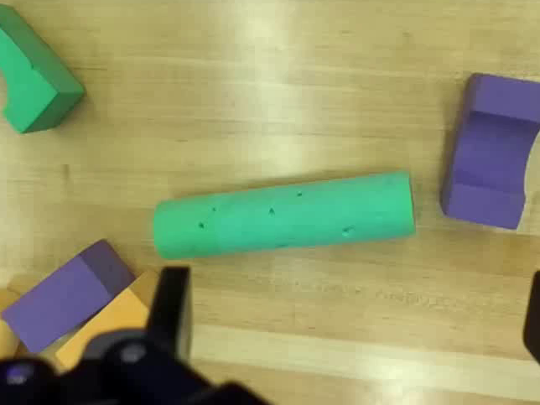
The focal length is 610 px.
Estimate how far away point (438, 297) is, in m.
0.380
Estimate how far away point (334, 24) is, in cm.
35.4
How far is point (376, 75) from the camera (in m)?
0.356
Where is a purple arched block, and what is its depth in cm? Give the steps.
Position in the image: (493, 154)
Opposite edges: (471, 222), (514, 79)
Apparent size = sqrt((514 - 471)^2 + (222 - 79)^2) = 149 px
Actual size: about 7.5 cm
Distance = focal length * actual size / apparent size = 610 * 7.5 / 149 = 30.7 cm
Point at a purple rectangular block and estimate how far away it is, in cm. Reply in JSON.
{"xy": [64, 300], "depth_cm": 39.7}
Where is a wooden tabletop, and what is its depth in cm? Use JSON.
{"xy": [248, 116], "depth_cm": 37.8}
